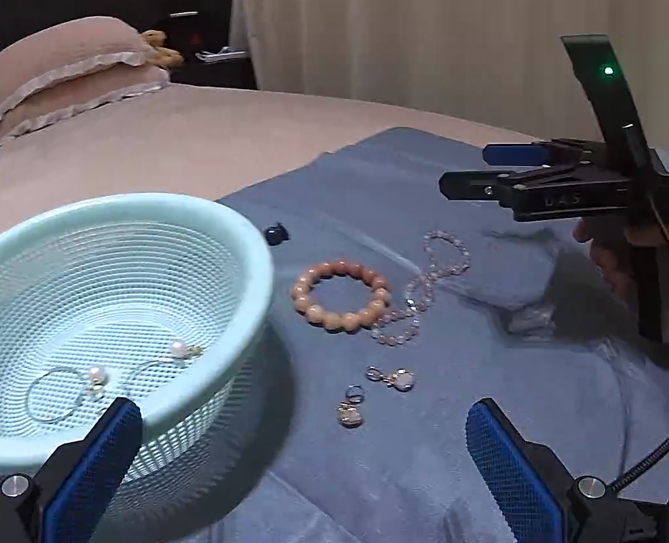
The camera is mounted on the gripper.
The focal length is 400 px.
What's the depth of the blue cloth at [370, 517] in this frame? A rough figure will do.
16 cm
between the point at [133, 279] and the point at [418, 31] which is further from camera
the point at [418, 31]
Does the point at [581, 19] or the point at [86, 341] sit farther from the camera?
the point at [581, 19]
